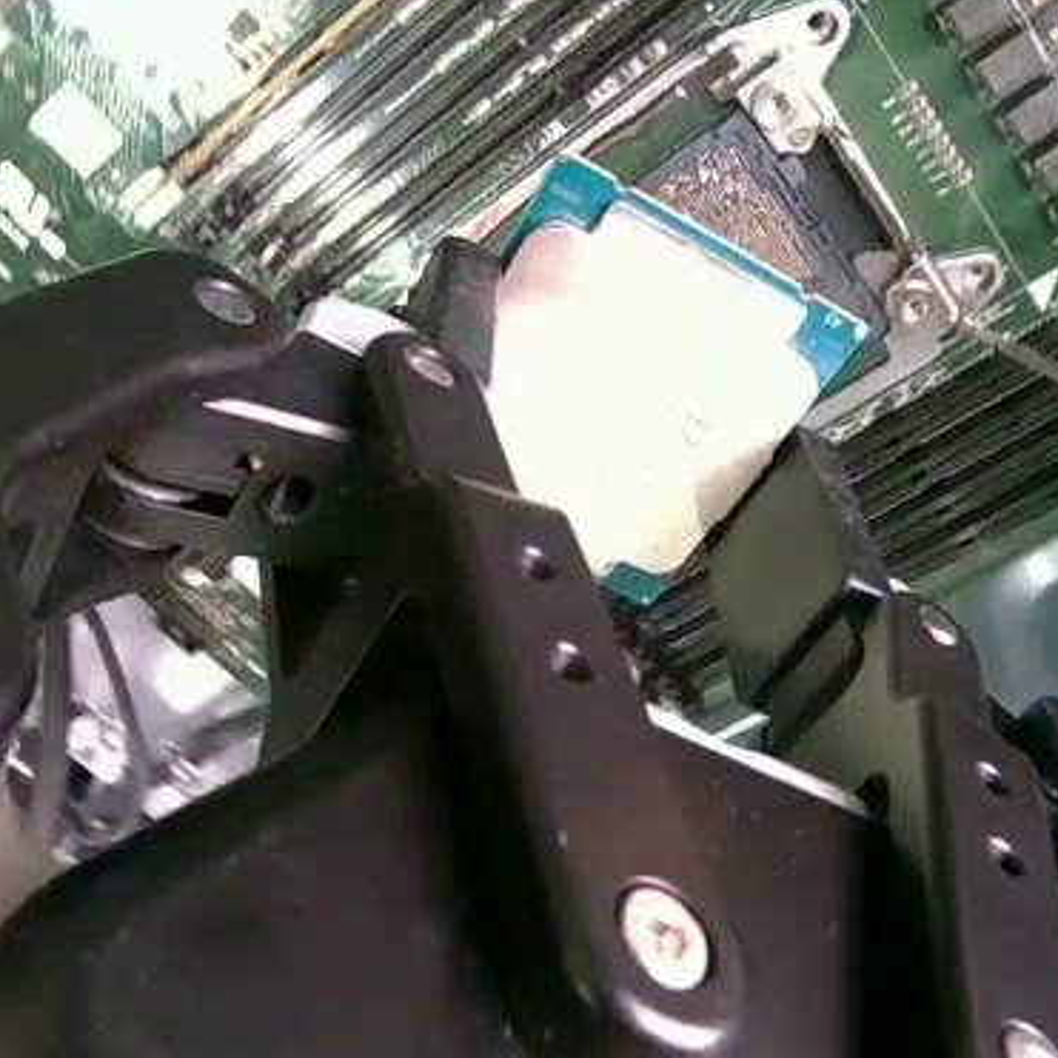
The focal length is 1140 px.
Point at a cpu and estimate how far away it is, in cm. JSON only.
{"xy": [663, 369], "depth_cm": 14.3}
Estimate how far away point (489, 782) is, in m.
0.07
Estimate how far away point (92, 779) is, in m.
0.30
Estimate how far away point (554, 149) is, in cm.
20.1
